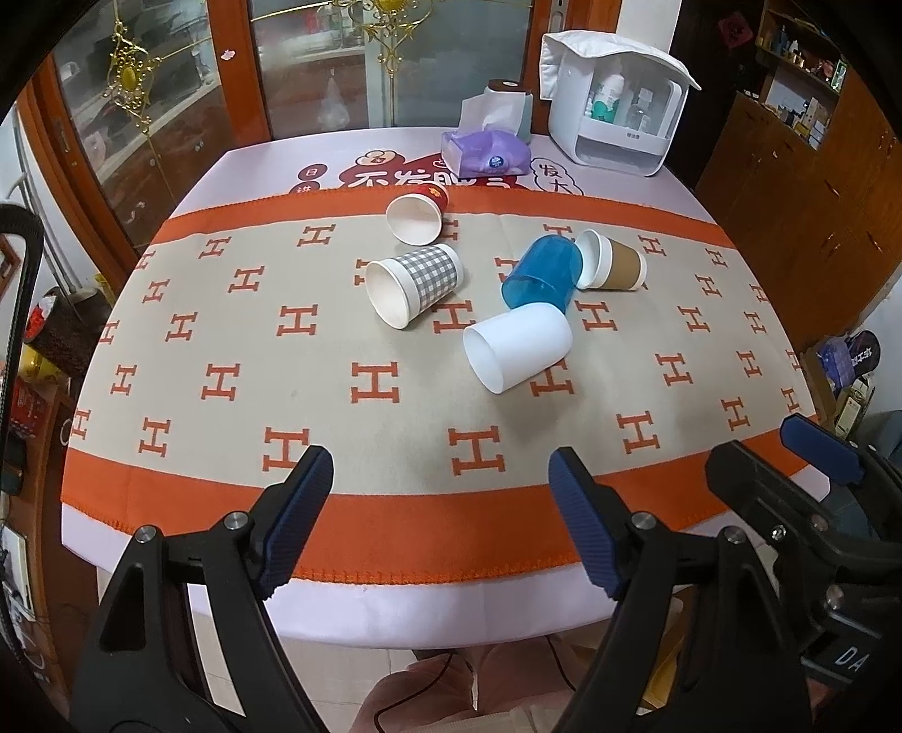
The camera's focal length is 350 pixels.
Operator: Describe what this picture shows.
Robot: Several cups lie on their sides on a beige and orange patterned cloth covering a table, with black gripper fingers in the foreground and a tissue pack and white box at the back.
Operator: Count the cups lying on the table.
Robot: Five cups
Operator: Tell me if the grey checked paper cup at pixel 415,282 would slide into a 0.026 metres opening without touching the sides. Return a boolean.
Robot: False
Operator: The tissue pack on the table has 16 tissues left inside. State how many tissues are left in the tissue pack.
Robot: There are 16 tissues left in the pack.
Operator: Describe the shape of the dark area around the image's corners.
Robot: Curved, like a round vignette
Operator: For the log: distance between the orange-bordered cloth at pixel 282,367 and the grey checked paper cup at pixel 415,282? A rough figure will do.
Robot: Around 0.17 metres
